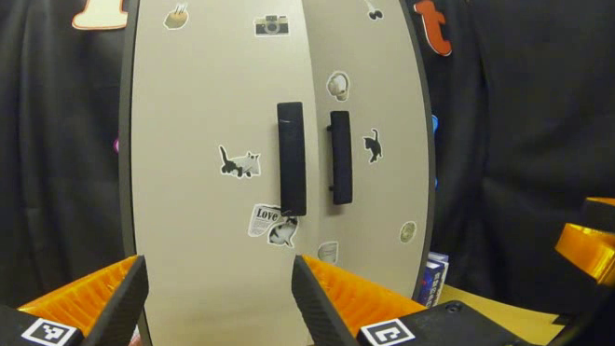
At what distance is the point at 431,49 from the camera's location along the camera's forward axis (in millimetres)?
854

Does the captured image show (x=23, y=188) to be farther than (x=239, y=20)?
Yes

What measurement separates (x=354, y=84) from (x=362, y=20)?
0.136m

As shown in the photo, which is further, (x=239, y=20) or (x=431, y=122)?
(x=431, y=122)

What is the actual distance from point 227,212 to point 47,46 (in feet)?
2.379

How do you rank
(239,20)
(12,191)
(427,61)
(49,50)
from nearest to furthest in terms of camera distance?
(239,20)
(12,191)
(49,50)
(427,61)

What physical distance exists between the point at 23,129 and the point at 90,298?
0.713 metres

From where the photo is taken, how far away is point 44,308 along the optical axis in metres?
0.066

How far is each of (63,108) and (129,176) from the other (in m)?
0.462

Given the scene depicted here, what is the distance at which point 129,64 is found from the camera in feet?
1.081

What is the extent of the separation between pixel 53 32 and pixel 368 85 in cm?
80.7

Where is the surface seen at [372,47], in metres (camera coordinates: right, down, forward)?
(0.117, -0.221, 0.439)

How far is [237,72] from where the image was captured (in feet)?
1.096

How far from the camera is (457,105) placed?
3.021ft

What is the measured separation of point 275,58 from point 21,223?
0.702 m

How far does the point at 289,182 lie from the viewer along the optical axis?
12.61 inches

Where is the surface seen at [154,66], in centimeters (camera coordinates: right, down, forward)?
(-19.8, -15.9, 33.1)

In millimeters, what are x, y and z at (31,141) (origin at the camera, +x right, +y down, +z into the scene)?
(-655, -63, 486)

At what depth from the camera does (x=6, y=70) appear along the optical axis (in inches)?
15.24

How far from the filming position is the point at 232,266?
352 mm

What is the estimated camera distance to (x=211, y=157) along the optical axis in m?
0.341

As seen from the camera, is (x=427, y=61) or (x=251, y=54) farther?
(x=427, y=61)

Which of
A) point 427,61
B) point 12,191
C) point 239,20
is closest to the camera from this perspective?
point 239,20
